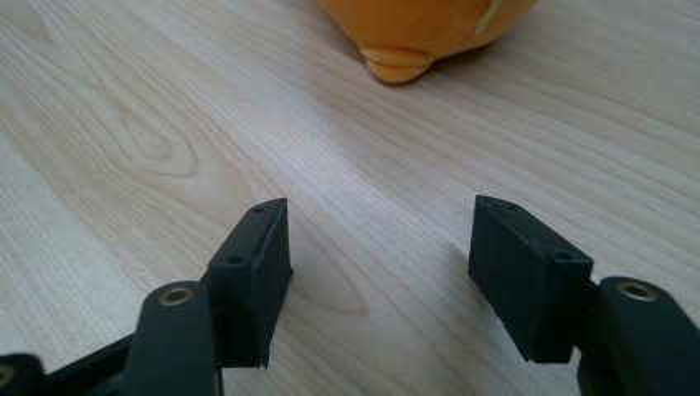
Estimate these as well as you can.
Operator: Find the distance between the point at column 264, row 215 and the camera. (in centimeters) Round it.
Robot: 8cm
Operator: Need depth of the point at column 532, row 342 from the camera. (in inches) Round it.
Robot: 3in
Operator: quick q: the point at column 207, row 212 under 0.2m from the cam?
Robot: yes
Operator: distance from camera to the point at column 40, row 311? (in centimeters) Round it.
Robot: 10cm
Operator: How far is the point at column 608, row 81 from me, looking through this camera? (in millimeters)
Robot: 153mm
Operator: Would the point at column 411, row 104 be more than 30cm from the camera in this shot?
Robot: no
